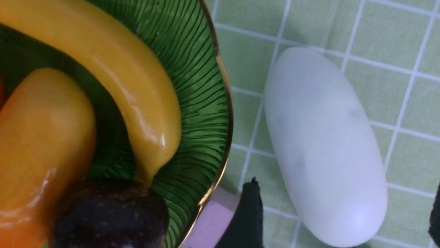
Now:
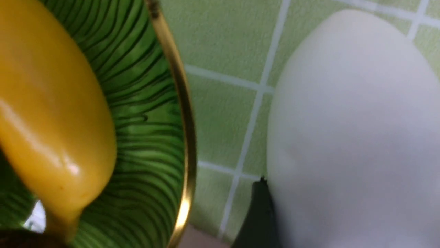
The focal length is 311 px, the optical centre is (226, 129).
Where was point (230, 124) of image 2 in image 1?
[248, 118]
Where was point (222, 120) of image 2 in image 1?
[244, 115]
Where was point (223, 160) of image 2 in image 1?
[245, 140]
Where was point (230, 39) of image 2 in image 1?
[249, 69]
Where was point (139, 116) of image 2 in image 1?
[198, 111]
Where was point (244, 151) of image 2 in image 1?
[257, 134]
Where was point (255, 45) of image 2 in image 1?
[263, 73]
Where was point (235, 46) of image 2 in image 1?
[252, 73]
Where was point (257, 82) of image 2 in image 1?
[264, 93]
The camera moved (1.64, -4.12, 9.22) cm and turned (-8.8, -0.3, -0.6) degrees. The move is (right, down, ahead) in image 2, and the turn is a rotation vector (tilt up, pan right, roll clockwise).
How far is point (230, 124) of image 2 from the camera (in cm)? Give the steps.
Match in image 1: (248, 118)
Lens distortion: small
Corrected for the turn = (248, 118) rotated by (8.8, 0.3, 0.6) degrees = (250, 70)
Disparity in y = 70 - 124 = -54 px
Pixels from centre = 70 - 129 = -59 px
Depth = (focal length · move down - pixels from centre · move ahead) / disparity = (311 · (-4.12) - (-59) · 9.22) / (-54) = (-1281.32 - (-543.98)) / (-54) = -737.34 / (-54) = 13.7 cm
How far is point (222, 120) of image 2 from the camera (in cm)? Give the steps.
Match in image 1: (244, 115)
Lens distortion: small
Corrected for the turn = (244, 115) rotated by (8.8, 0.3, 0.6) degrees = (246, 67)
Disparity in y = 67 - 120 = -53 px
Pixels from centre = 67 - 129 = -62 px
Depth = (focal length · move down - pixels from centre · move ahead) / disparity = (311 · (-4.12) - (-62) · 9.22) / (-53) = (-1281.32 - (-571.64)) / (-53) = -709.68 / (-53) = 13.4 cm
